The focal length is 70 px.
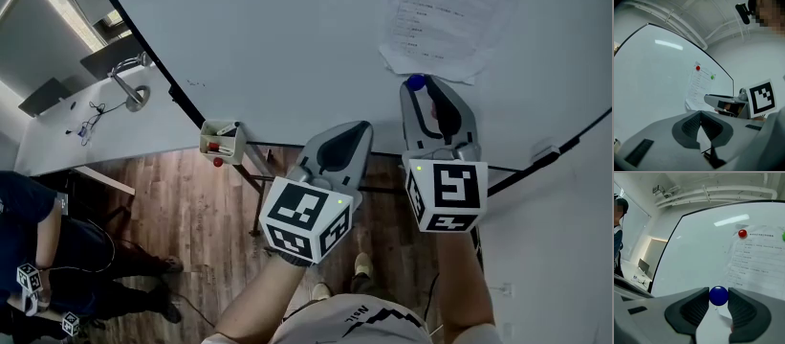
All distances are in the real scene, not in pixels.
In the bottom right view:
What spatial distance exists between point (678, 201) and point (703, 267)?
7.288 feet

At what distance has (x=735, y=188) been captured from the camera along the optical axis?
872 millimetres

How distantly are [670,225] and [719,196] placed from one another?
146.3cm

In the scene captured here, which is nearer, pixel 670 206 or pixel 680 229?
pixel 680 229

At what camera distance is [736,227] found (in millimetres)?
233

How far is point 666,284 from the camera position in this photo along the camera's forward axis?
0.377 meters

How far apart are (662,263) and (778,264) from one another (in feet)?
1.863

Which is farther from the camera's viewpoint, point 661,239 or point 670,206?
point 670,206

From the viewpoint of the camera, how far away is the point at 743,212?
23.6cm

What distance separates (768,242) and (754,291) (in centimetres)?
14.7

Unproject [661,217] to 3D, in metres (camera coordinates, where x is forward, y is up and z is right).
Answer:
(2.445, 1.455, -1.464)

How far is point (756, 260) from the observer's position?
0.161m

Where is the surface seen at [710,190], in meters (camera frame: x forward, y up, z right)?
(1.112, 1.345, 0.141)

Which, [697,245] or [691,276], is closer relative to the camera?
[691,276]

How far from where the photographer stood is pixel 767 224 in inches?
6.36

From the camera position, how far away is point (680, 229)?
488mm

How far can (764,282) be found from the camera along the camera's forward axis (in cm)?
13.2

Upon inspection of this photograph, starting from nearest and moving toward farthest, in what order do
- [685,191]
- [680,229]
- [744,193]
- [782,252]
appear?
[782,252], [680,229], [744,193], [685,191]

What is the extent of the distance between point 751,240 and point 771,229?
8.0 cm

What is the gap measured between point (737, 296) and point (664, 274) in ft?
1.374

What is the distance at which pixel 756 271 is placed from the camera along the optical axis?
153 millimetres

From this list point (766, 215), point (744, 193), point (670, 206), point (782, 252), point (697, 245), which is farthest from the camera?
point (670, 206)

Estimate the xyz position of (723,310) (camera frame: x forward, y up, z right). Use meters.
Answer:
(0.159, -0.132, 0.053)
